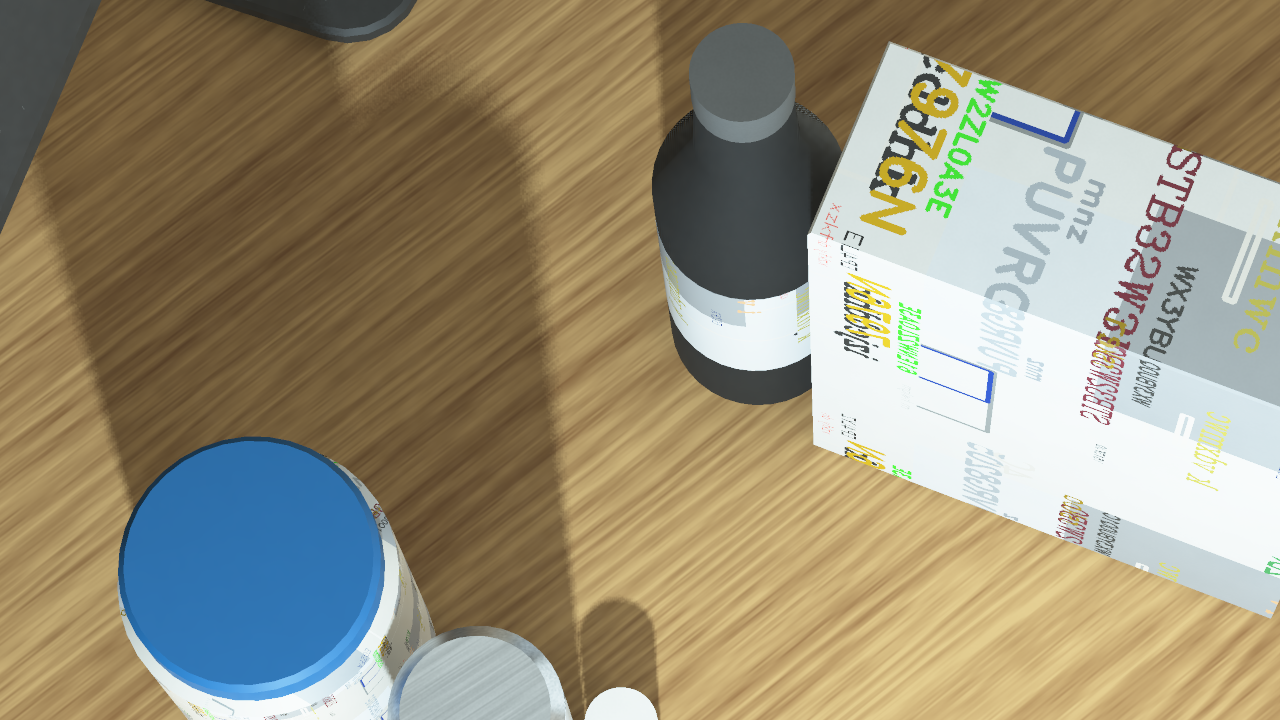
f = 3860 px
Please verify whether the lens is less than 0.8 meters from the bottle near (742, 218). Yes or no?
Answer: No
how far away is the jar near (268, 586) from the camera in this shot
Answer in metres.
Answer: 1.15 meters
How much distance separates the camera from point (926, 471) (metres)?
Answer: 1.27 meters
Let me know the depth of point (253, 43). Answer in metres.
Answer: 1.35 meters
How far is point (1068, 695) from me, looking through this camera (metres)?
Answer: 1.27 meters
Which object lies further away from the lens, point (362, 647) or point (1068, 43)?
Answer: Point (1068, 43)
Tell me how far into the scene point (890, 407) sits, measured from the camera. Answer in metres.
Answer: 1.22 meters
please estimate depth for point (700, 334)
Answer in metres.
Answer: 1.25 meters
